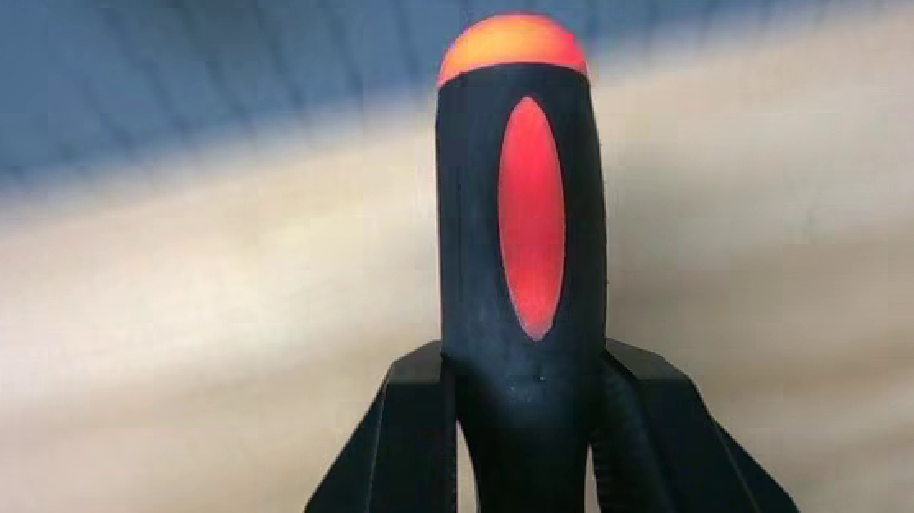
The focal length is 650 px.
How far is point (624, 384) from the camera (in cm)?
8.1
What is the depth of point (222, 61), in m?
0.242
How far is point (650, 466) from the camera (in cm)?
6.9
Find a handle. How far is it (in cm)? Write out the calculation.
Location: (520, 177)
Edge pixels: (444, 330), (603, 325)
Apparent size = √((603 - 444)² + (330 - 325)²) = 159 px
Physical size ≈ 2.2 cm
Distance from the camera = focal length · physical size / apparent size = 650 · 2.2 / 159 = 9.0 cm
